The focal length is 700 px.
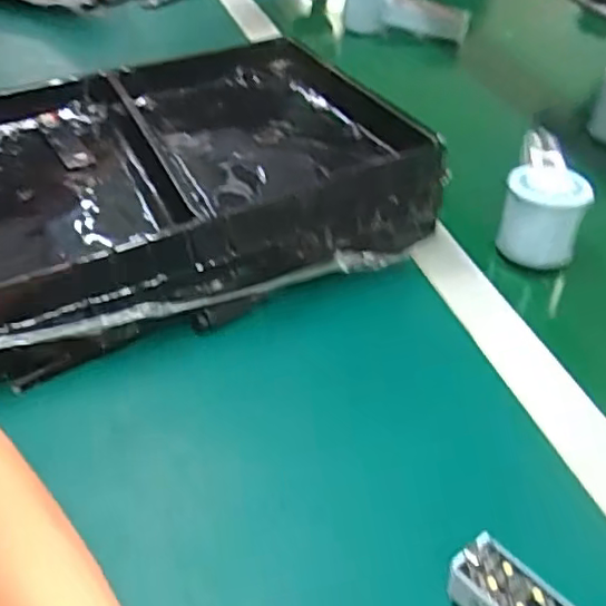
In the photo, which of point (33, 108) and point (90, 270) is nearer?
point (90, 270)

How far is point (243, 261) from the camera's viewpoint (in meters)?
0.47

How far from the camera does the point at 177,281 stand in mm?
452

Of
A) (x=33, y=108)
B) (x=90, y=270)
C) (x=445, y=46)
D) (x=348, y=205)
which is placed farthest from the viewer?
(x=445, y=46)

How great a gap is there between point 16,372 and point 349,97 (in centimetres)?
45.2

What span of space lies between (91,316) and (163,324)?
5.1cm

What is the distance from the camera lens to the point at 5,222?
499 millimetres

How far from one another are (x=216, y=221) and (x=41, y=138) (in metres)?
0.24

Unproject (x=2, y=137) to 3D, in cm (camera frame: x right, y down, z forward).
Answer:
(-26.2, -14.4, 59.6)

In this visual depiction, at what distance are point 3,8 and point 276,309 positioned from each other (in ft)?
2.29

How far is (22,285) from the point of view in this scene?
0.41m

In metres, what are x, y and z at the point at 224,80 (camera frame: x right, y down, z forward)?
(-0.076, -0.213, 0.665)

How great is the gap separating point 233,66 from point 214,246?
0.29 meters

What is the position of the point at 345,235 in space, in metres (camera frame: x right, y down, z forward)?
(0.029, -0.046, 0.484)

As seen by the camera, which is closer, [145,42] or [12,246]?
[12,246]

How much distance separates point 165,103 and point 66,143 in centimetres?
10.7

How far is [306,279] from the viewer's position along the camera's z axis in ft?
1.65

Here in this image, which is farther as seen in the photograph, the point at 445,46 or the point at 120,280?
the point at 445,46

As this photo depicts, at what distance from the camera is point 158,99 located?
637 mm

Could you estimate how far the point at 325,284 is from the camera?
1.655ft

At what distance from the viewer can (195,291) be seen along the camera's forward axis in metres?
0.46

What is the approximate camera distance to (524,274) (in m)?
0.55

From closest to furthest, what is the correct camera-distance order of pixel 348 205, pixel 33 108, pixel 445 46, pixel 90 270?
pixel 90 270, pixel 348 205, pixel 33 108, pixel 445 46
